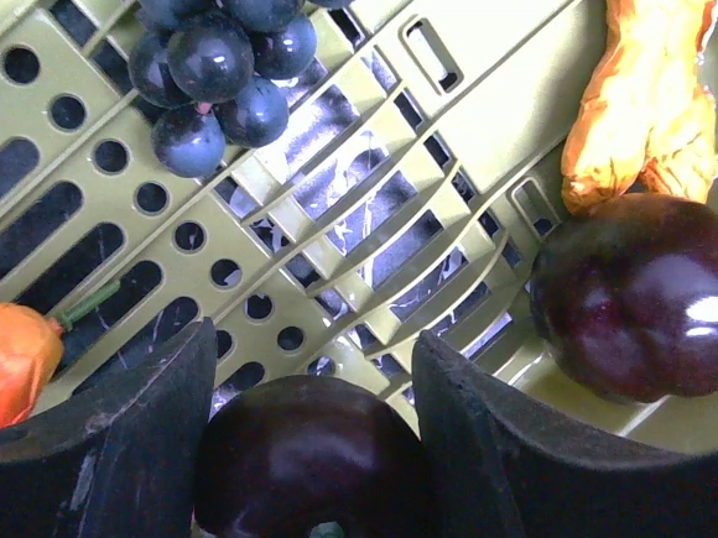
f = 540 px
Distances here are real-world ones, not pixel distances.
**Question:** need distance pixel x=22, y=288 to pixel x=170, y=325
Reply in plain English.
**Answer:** The distance is about 4.4 centimetres.

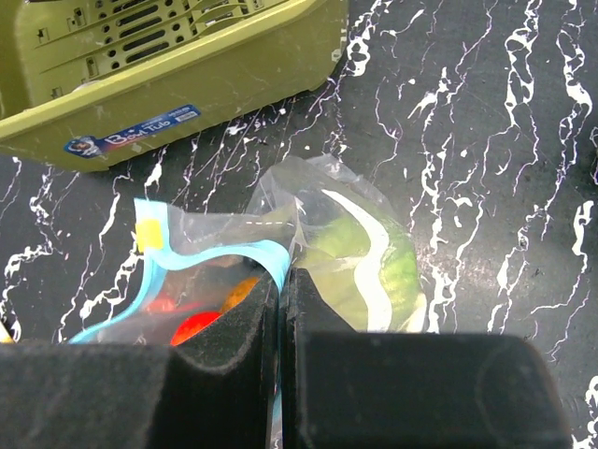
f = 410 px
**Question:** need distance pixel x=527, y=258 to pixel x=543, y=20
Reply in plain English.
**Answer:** The distance is about 23.7 centimetres.

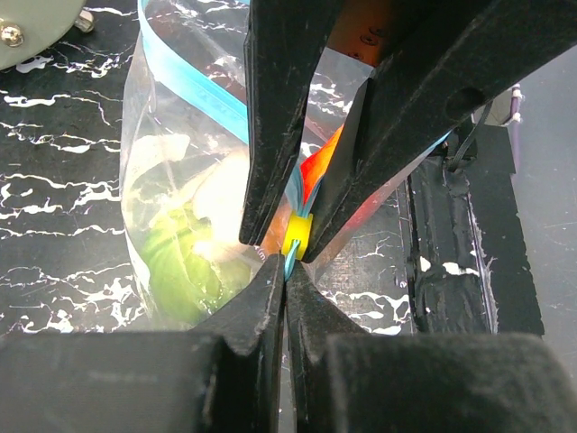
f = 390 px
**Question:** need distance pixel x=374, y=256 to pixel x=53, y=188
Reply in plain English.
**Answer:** The distance is about 32.4 centimetres.

